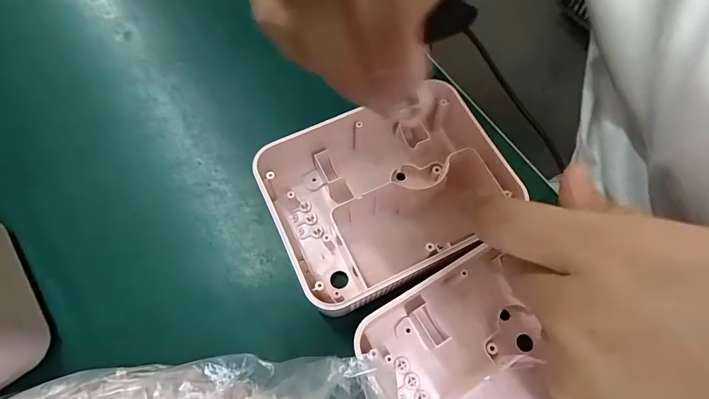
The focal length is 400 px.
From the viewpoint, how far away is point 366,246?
0.237 metres

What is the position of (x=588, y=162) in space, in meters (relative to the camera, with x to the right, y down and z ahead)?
(0.174, -0.028, 0.295)

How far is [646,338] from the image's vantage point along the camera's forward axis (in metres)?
0.095

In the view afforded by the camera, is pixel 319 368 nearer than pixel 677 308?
No

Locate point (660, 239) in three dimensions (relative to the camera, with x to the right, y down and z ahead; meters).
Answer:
(0.079, 0.010, 0.103)

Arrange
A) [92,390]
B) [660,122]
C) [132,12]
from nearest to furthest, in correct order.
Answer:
[92,390]
[660,122]
[132,12]

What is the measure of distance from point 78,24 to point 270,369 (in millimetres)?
591

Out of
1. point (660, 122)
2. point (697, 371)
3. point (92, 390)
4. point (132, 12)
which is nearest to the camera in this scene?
point (697, 371)

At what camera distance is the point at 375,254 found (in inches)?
9.27

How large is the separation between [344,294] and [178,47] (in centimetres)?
57.3

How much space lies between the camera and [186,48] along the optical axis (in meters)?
0.638

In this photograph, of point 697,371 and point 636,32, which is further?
point 636,32

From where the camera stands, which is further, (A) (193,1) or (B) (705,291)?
(A) (193,1)

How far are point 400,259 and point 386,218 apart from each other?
0.026m

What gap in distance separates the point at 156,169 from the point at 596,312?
70.1 centimetres

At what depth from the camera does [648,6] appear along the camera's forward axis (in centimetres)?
21.0

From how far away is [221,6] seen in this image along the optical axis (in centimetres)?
61.2

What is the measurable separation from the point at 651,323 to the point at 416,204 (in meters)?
0.151

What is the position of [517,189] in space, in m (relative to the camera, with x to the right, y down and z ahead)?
(0.088, -0.005, 0.214)

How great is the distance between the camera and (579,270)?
11.0 cm

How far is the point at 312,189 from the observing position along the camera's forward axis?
0.818 feet

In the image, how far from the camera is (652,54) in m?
0.213
